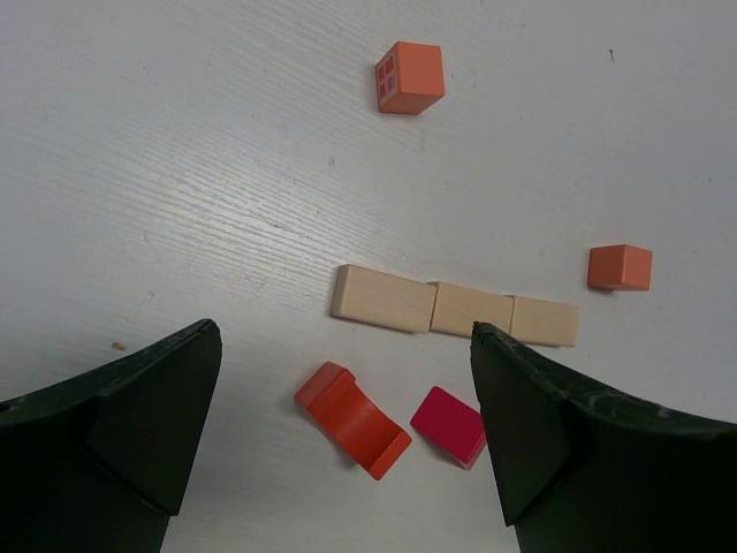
> Distance-wise, which is closer to the fingertips: the red-orange block near (410, 85) or the red arch block near (331, 396)?
The red arch block.
> left shift needed to align gripper with the magenta block near (443, 419)? Return a boolean.
False
